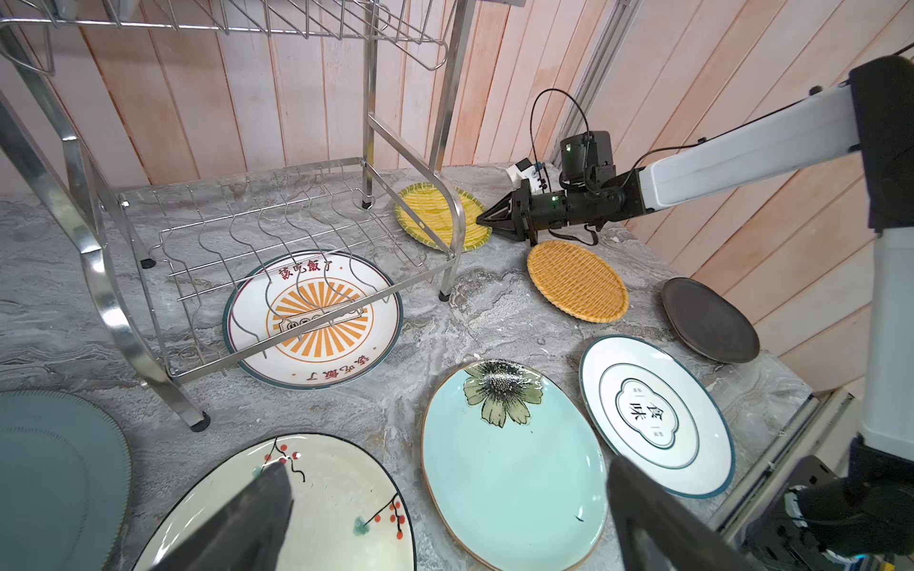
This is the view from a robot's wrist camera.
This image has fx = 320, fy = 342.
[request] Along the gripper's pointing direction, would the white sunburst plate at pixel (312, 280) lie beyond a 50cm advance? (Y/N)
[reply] N.
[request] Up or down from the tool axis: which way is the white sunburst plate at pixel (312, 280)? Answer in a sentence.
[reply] In the gripper frame, pointing straight at the white sunburst plate at pixel (312, 280) requires the gripper to move down.
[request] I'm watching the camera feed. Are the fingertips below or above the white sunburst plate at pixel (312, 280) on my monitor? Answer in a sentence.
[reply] In the shot, the fingertips are below the white sunburst plate at pixel (312, 280).
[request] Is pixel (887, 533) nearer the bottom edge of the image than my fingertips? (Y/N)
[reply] Y.
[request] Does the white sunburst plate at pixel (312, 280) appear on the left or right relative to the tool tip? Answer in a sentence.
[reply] Aligning the TCP with the white sunburst plate at pixel (312, 280) requires a shift to the left.
